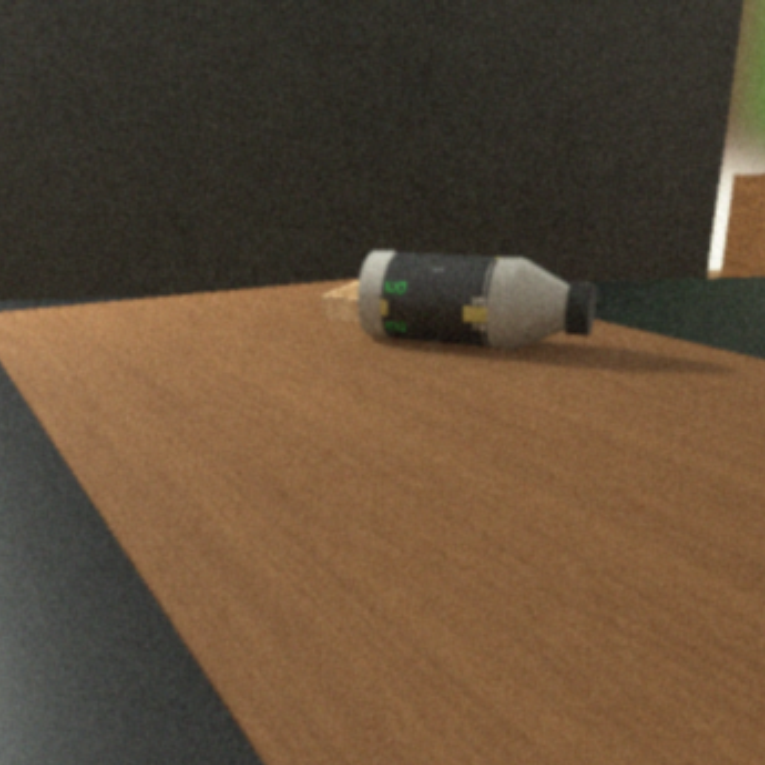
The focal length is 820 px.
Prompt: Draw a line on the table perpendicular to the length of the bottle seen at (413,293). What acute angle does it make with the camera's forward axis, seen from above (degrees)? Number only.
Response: 21

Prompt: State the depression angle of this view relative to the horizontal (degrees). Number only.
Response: 16

